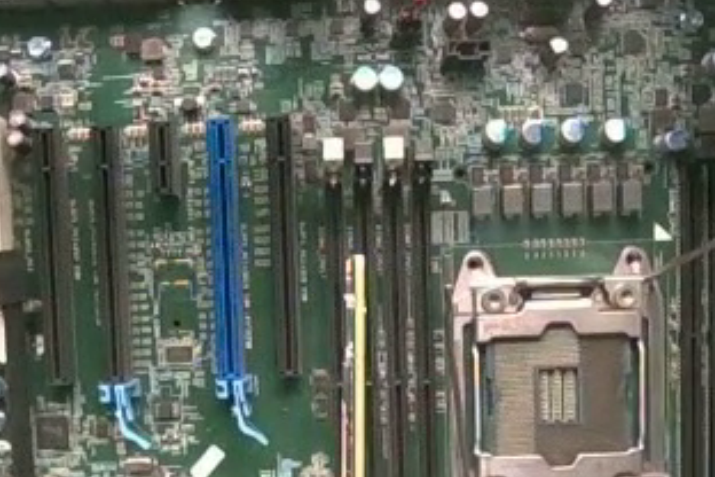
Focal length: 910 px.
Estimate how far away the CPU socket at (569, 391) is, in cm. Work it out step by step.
Actual size ≈ 7.5 cm
Opposite edges: (453, 395), (664, 389)
Size in the image = √((664 - 453)² + (395 - 389)²) = 211 px
Distance = focal length × actual size / size in the image = 910 × 7.5 / 211 = 32.3 cm
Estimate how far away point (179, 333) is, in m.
0.324
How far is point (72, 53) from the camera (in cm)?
31.8
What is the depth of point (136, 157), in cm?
32.0
